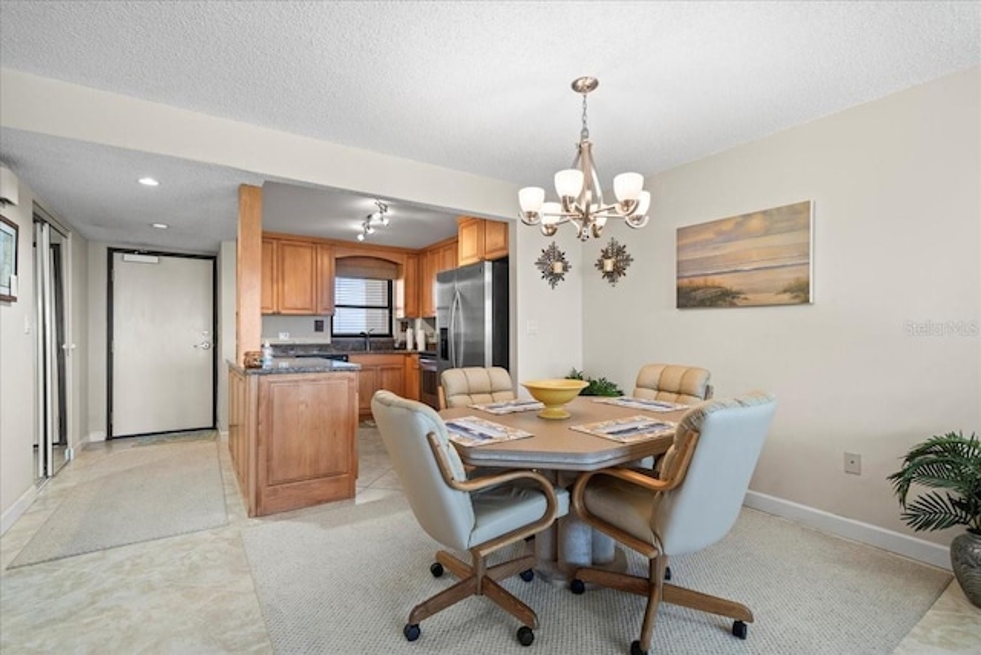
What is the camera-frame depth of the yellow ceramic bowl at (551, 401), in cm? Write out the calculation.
Opposite edges: (522, 384), (588, 384)
Real span across the line of sight ≈ 30.0 cm
Span in the image = 588 - 522 = 66 px
Focal length ≈ 470 px
Distance = focal length * real span / span in the image = 470 * 30.0 / 66 = 213.6 cm
